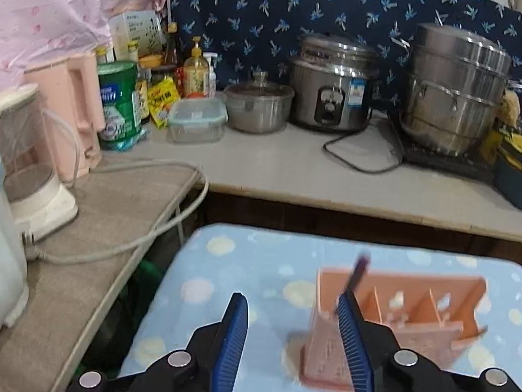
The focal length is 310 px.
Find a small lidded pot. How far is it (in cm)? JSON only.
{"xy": [258, 101], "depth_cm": 73.3}
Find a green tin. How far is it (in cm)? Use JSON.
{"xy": [119, 104], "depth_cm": 59.7}
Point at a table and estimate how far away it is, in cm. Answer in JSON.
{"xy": [241, 275], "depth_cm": 45.9}
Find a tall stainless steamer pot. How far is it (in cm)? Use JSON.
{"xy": [457, 89], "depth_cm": 60.7}
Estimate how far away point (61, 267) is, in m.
0.337
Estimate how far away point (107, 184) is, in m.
0.503
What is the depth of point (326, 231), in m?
0.701
